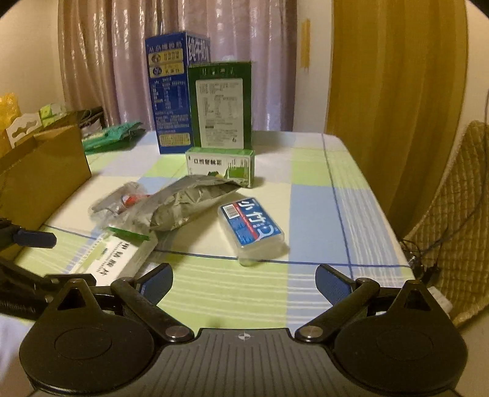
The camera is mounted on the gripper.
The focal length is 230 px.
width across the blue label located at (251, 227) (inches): 1.8
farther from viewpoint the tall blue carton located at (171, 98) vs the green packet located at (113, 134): green packet
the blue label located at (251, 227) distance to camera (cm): 24.4
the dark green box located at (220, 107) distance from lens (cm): 39.8
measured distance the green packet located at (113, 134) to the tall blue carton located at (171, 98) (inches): 8.6
